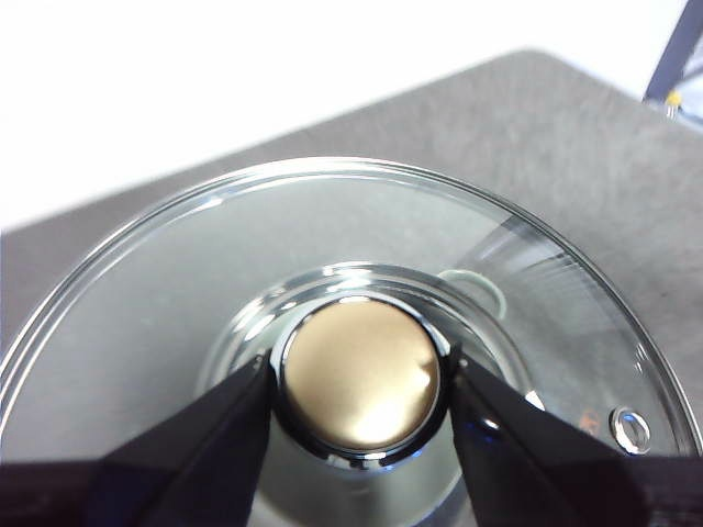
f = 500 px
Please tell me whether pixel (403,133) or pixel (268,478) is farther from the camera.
pixel (403,133)
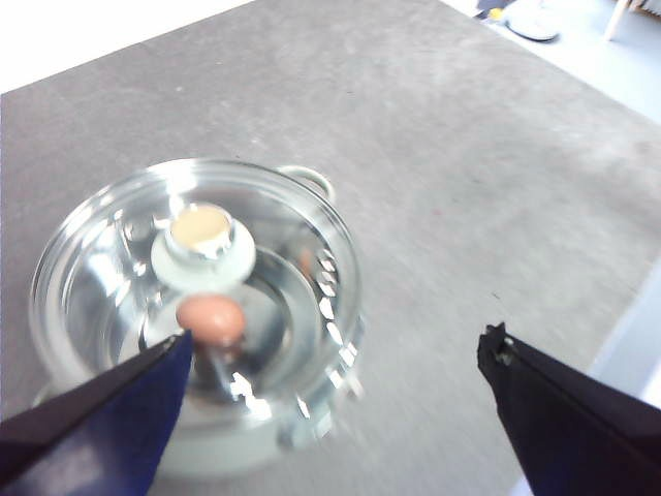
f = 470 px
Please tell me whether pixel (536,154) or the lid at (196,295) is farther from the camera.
pixel (536,154)
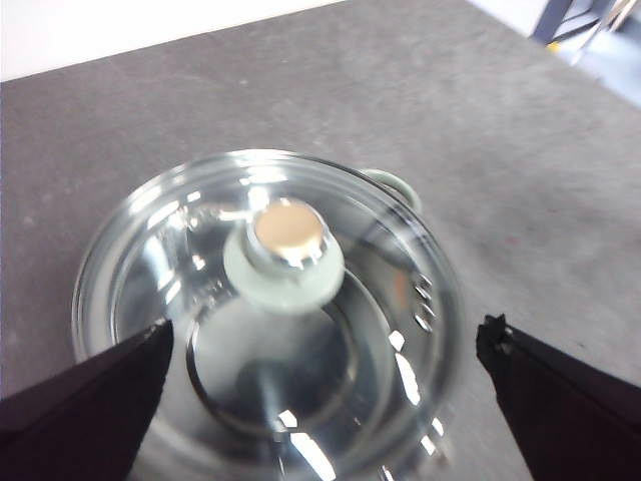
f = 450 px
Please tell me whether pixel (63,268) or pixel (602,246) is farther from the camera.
pixel (602,246)
